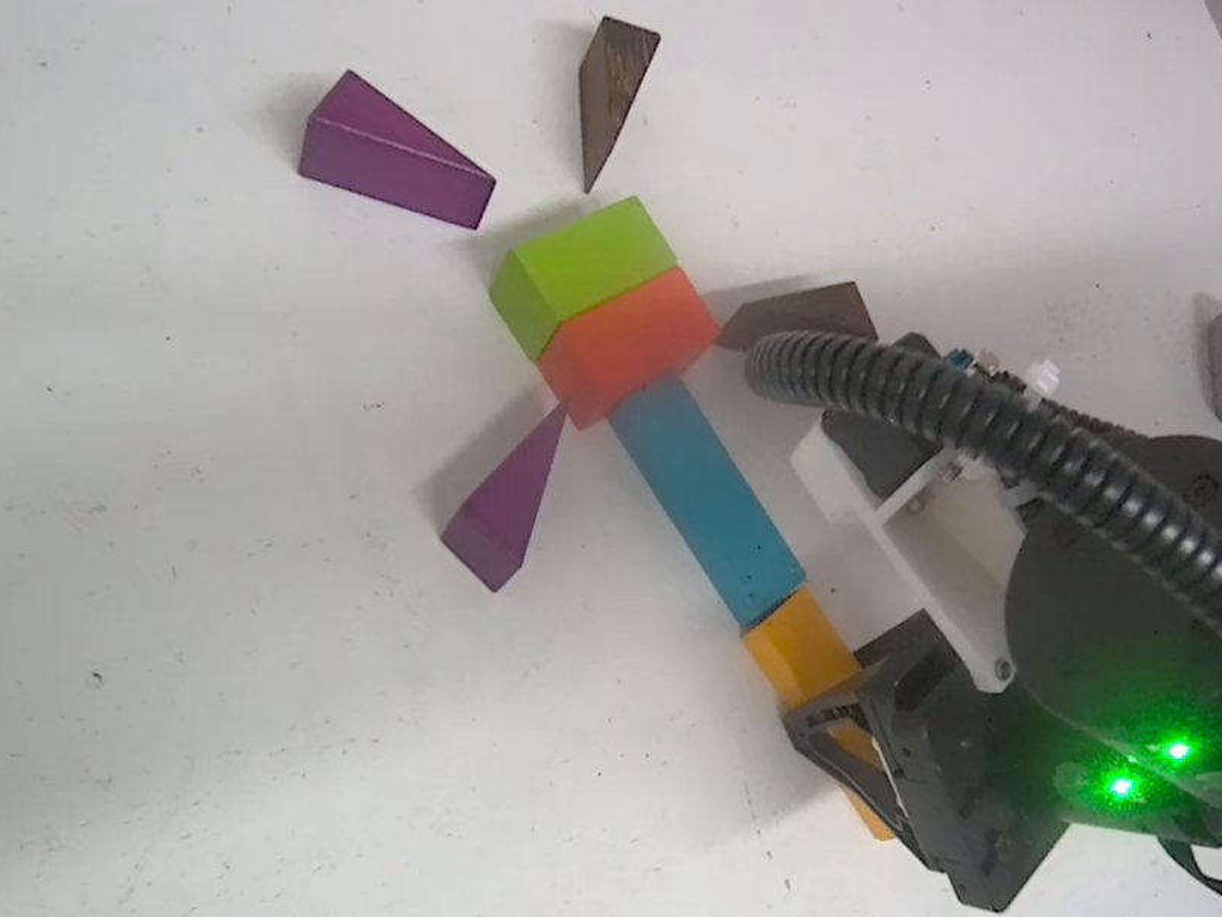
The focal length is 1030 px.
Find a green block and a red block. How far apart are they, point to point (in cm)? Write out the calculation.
Green block: pixel (595, 259), depth ≈ 37.0 cm
Red block: pixel (634, 341), depth ≈ 36.8 cm
Difference across the image ≈ 3.2 cm
Depth difference = 37.0 − 36.8 = 0.2 cm
Distance = √(difference across the image² + depth difference²) = √(3.2² + 0.2²) = 3.2 cm
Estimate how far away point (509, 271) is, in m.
0.363
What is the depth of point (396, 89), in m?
0.389
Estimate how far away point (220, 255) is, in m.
0.339
